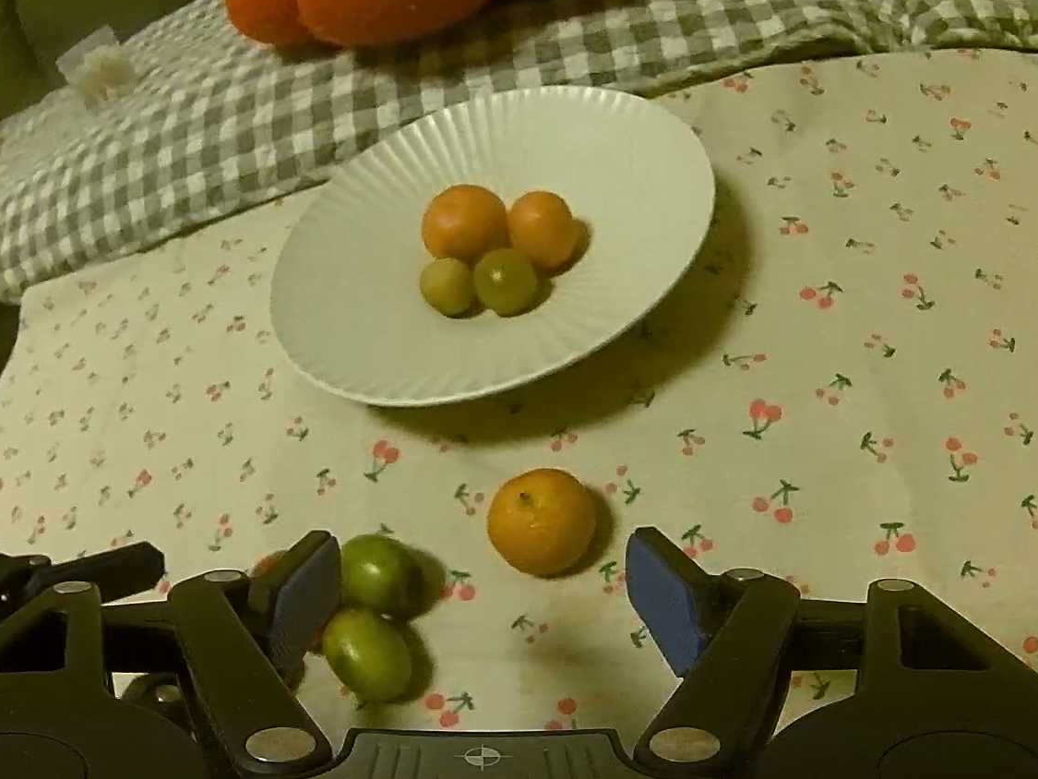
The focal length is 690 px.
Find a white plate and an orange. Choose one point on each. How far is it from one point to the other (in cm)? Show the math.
White plate: at (352, 320), depth ≈ 31.5 cm
Orange: at (542, 512), depth ≈ 22.0 cm
Difference in the image plane ≈ 10.6 cm
Depth difference = 31.5 − 22.0 = 9.5 cm
Straight-line distance = √(difference in the image plane² + depth difference²) = √(10.6² + 9.5²) = 14.2 cm
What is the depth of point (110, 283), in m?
0.485
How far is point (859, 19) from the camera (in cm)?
33.1
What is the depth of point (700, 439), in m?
0.243
